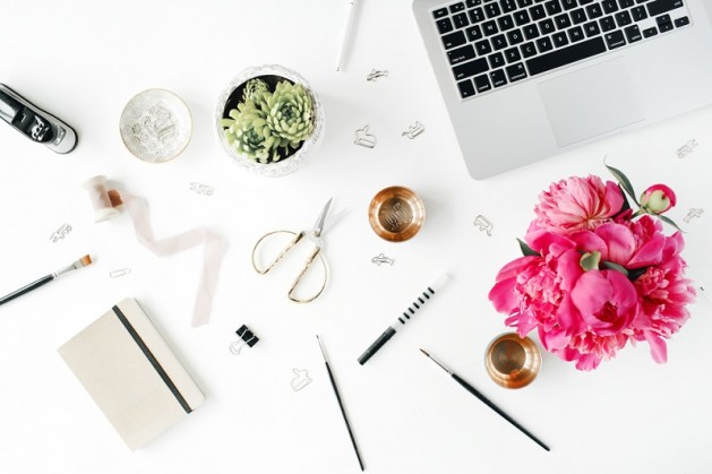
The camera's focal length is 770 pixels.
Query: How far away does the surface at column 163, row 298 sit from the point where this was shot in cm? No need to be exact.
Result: 93cm
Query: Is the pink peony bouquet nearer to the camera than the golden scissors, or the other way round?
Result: the pink peony bouquet
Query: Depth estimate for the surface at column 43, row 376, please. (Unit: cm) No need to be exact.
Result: 94cm
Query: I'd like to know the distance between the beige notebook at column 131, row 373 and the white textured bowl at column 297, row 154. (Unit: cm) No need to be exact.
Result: 33cm
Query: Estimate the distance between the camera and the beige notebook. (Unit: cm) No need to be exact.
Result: 92cm
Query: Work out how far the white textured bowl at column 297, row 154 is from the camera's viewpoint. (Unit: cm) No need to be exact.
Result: 85cm
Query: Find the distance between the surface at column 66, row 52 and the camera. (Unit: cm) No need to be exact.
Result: 92cm
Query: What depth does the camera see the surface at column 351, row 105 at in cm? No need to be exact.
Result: 92cm
